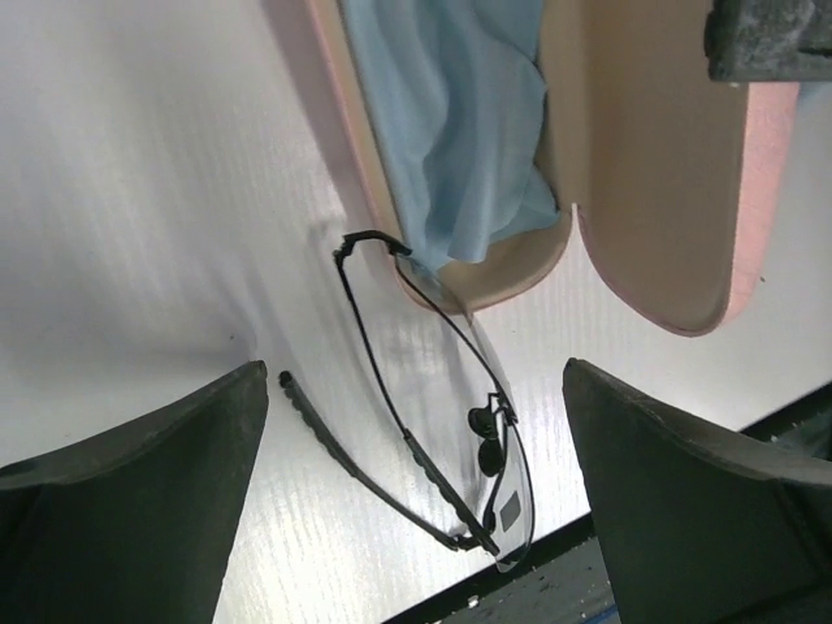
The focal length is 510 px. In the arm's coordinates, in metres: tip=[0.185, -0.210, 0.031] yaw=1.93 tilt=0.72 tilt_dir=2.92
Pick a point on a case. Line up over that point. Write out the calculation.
Case: at (663, 156)
Where the gripper would land: (377, 344)
Offset right in the image ≈ 0.051 m
Offset up in the image ≈ 0.061 m
Image right, in the arm's axes = (cos(yaw), sin(yaw)) = (cos(1.93), sin(1.93)) = (-0.352, 0.936)
Image up, in the arm's axes = (-sin(yaw), cos(yaw)) = (-0.936, -0.352)
Move = offset right × image right + offset up × image up = 0.051 × (-0.352, 0.936) + 0.061 × (-0.936, -0.352) = (-0.075, 0.026) m
Goal = tip + move = (0.185, -0.210) + (-0.075, 0.026) = (0.110, -0.184) m
Length of the move = √((-0.075)² + 0.026²) = 0.079 m
Lined up before the move (within 0.02 m)? 0.079 ≥ 0.02, so no
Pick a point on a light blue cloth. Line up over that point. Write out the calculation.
Light blue cloth: at (455, 90)
Where the gripper would land: (377, 344)
Offset right in the image ≈ 0.017 m
Offset up in the image ≈ 0.079 m
Image right, in the arm's axes = (cos(yaw), sin(yaw)) = (cos(1.93), sin(1.93)) = (-0.352, 0.936)
Image up, in the arm's axes = (-sin(yaw), cos(yaw)) = (-0.936, -0.352)
Move = offset right × image right + offset up × image up = 0.017 × (-0.352, 0.936) + 0.079 × (-0.936, -0.352) = (-0.080, -0.012) m
Goal = tip + move = (0.185, -0.210) + (-0.080, -0.012) = (0.105, -0.222) m
Length of the move = √((-0.080)² + (-0.012)²) = 0.081 m
Lined up before the move (within 0.02 m)? 0.081 ≥ 0.02, so no
